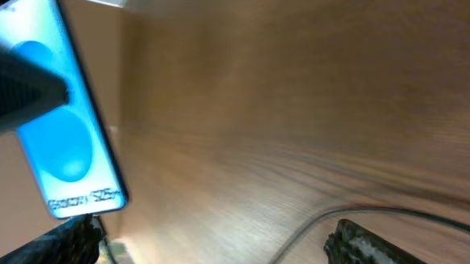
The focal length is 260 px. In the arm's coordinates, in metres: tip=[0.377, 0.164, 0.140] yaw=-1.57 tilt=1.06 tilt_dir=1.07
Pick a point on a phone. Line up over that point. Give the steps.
Phone: pixel (65, 139)
Going straight down, the gripper lands at: (406, 187)
Offset right in the image ≈ -0.131 m
Offset up in the image ≈ 0.030 m
Image right, in the arm's axes = (cos(yaw), sin(yaw)) = (cos(-1.57), sin(-1.57)) = (0.001, -1.000)
Image up, in the arm's axes = (-sin(yaw), cos(yaw)) = (1.000, 0.001)
Move = offset right × image right + offset up × image up = -0.131 × (0.001, -1.000) + 0.030 × (1.000, 0.001) = (0.030, 0.131) m
New position = tip + move = (0.377, 0.164) + (0.030, 0.131) = (0.407, 0.295) m
Length of the move = √(0.030² + 0.131²) = 0.134 m
Lined up before the move (within 0.02 m)? 0.134 ≥ 0.02, so no
